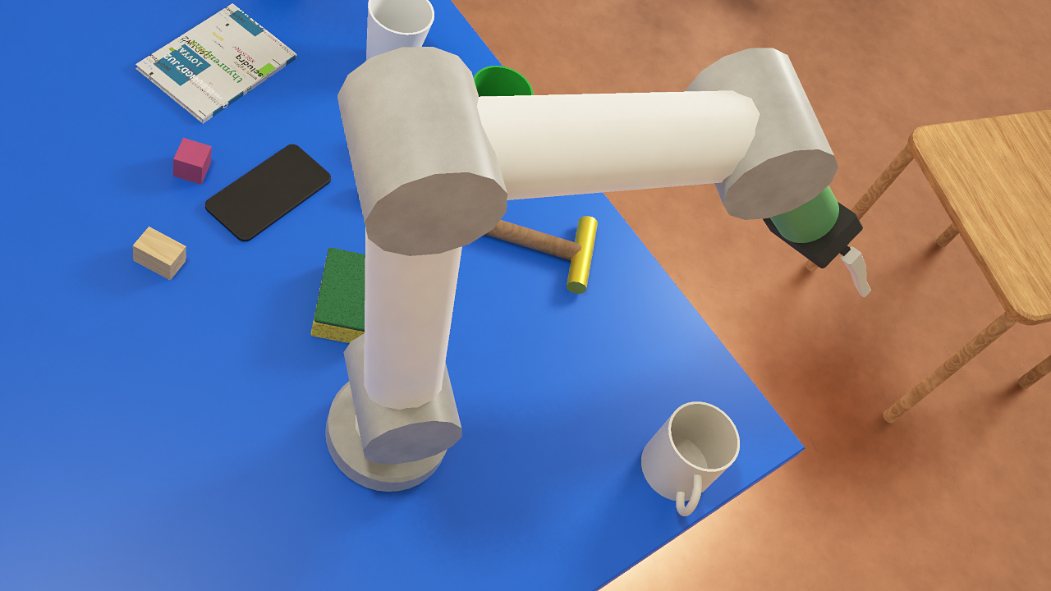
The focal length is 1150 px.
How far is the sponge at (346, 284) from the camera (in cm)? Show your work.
True span ≈ 11.2 cm
Edge pixels: (336, 339), (353, 252)
Apparent span = sqrt((353 - 336)^2 + (339 - 252)^2) = 89 px
Distance from the camera = focal length * true span / apparent span = 1150 * 11.2 / 89 = 144.7 cm
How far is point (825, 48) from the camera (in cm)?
296.9
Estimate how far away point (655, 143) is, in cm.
94.1
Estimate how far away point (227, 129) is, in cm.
149.6
